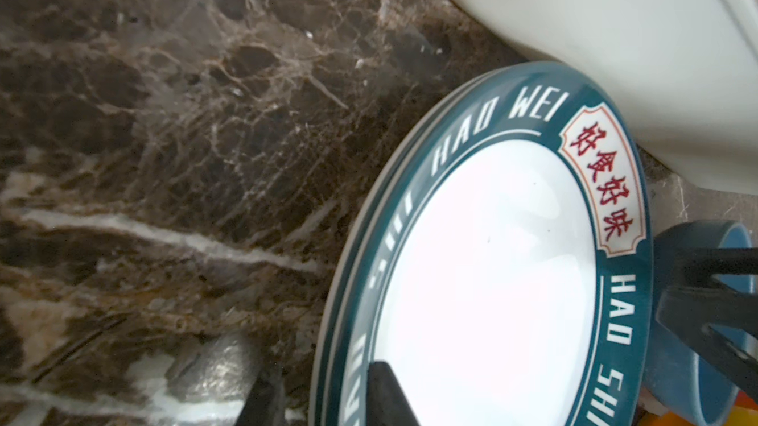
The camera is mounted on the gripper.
<question>Is the blue bowl seen at (x=694, y=391) situated within 20 in of the tips of the gripper's fingers, straight-line?</question>
<answer>yes</answer>
<question>Compared to the blue bowl seen at (x=694, y=391), does the plate seen at (x=493, y=281) lie to the left or the right in this wrist-camera image?</question>
<answer>left</answer>
<question>Using the plate seen at (x=493, y=281) as the origin, is the blue bowl seen at (x=694, y=391) up or down along the image's vertical axis?</question>
<answer>down</answer>
